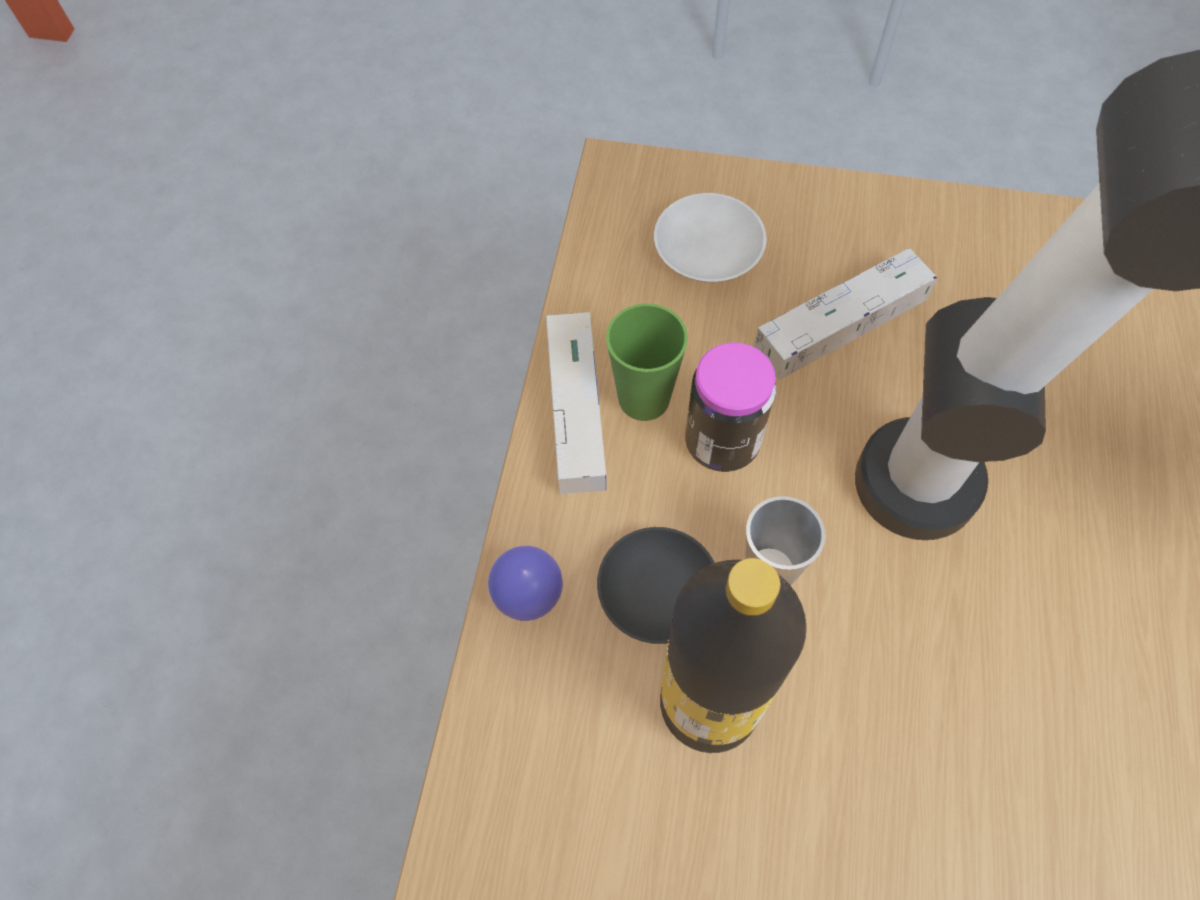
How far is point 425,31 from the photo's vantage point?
2411 mm

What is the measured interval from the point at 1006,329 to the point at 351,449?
143.0 centimetres

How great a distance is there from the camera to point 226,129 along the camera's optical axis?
227.1 cm

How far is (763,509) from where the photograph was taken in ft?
2.739

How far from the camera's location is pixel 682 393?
988 mm

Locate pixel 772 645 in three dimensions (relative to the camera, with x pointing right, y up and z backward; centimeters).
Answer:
(10.7, -12.2, -60.2)

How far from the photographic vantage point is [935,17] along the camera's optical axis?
2.401 meters

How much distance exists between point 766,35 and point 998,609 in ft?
6.247

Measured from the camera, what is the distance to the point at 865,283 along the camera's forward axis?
39.26 inches

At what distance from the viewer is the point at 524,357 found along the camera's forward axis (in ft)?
6.453

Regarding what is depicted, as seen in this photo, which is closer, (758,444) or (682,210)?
(758,444)

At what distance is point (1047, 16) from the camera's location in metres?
2.396

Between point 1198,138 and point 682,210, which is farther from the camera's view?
point 682,210

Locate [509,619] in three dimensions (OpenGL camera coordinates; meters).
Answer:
(-0.083, -0.155, -0.883)

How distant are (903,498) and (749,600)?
38.3 centimetres

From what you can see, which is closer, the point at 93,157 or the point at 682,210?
the point at 682,210

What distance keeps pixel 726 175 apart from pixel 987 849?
2.440 ft
